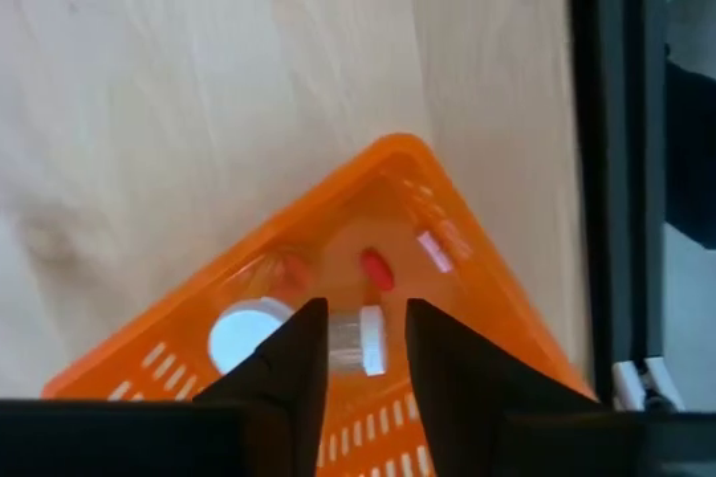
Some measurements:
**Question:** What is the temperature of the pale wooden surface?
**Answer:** The temperature of the wooden surface cannot be determined from a photo.

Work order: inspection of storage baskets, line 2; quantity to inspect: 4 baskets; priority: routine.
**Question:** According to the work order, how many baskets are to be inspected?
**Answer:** The work order specifies that 4 baskets are to be inspected.

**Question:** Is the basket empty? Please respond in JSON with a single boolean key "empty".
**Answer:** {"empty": false}

**Question:** Is the gripper pointing at the red capsule at <375, 270> tightly enough, meaning within 2 inches?
**Answer:** yes

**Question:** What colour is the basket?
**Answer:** Bright orange

